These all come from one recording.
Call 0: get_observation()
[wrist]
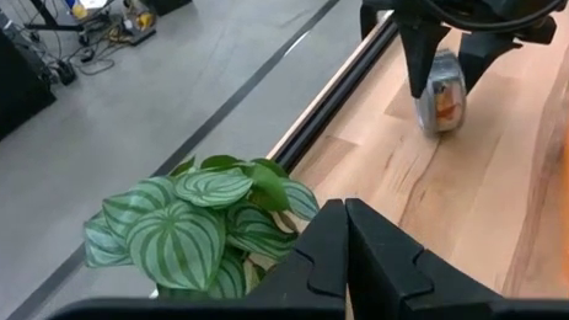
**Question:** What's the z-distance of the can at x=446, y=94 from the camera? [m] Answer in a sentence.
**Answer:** As far as I can tell, the can at x=446, y=94 is 0.37 m from the camera.

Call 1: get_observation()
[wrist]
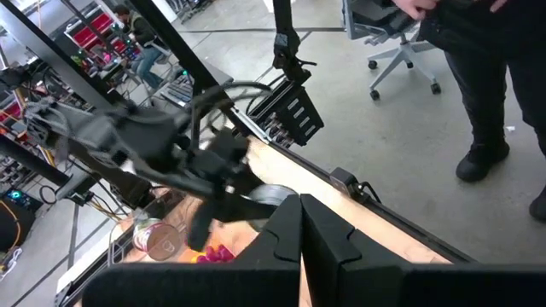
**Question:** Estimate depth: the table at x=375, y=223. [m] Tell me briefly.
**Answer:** The table at x=375, y=223 is at a depth of 0.47 m.

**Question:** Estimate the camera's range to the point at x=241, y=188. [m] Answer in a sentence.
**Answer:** Relative to the camera, the point at x=241, y=188 sits at a depth of 0.41 m.

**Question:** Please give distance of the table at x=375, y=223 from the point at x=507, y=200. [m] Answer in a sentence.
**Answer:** distance from the table at x=375, y=223 to the point at x=507, y=200 is roughly 1.05 m

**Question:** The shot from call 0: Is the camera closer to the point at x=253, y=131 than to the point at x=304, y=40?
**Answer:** Yes.

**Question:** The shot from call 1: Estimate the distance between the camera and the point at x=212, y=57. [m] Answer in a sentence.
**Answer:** As far as I can tell, the point at x=212, y=57 is 4.30 m from the camera.

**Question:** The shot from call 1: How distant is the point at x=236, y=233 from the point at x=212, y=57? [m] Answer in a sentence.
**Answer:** In the real scene, the point at x=212, y=57 and the point at x=236, y=233 are separated by 4.15 m, point to point.

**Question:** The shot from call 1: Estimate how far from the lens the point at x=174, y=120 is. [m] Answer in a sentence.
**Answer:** From where the picture was taken, the point at x=174, y=120 is about 0.34 m away.

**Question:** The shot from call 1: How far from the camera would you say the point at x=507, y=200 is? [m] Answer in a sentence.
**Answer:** The distance between the lens and the point at x=507, y=200 is 1.15 m.

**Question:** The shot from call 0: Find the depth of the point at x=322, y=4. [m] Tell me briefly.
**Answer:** The point at x=322, y=4 is at a depth of 2.44 m.

